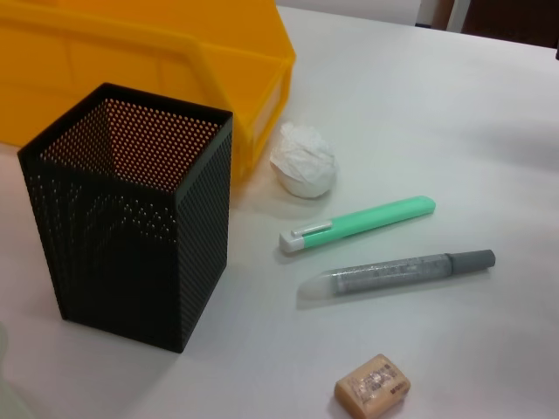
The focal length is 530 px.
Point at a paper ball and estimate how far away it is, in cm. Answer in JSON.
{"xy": [303, 160], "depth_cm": 37.1}
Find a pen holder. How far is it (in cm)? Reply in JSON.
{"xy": [132, 218], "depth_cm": 23.2}
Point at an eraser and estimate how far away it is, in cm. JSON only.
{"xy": [373, 386], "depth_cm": 26.3}
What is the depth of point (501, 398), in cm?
28.2
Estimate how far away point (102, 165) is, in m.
0.29
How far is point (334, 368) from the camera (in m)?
0.29
